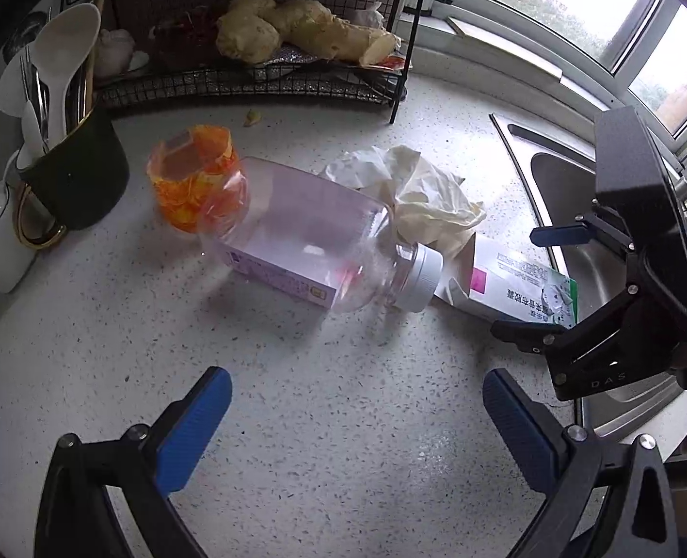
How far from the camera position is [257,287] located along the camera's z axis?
18.1 cm

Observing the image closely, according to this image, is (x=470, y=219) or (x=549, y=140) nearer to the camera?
(x=470, y=219)

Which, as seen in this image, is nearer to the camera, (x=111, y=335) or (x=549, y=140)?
(x=111, y=335)

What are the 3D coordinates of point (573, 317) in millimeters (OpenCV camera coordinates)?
(178, 30, 176)

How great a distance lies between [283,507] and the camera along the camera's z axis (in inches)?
5.04

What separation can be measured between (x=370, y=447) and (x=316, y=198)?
14.5 cm

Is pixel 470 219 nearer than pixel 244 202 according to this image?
No

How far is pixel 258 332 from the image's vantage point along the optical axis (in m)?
0.17

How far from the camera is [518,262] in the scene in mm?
188

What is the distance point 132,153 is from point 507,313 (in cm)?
34.7

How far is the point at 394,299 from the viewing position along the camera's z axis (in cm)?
16.0

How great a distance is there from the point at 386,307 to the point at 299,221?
78mm

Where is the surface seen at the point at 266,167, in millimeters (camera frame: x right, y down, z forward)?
(-46, -66, 162)

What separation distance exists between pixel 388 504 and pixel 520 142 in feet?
1.39

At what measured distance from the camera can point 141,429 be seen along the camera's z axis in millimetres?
64

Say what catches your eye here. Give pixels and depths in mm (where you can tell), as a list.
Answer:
- clear plastic bottle (301, 243)
- utensil holder (74, 174)
- wire rack (263, 77)
- pinkish-white carton (505, 283): 177 mm

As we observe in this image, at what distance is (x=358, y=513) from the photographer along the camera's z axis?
0.13m

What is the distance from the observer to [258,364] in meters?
0.16
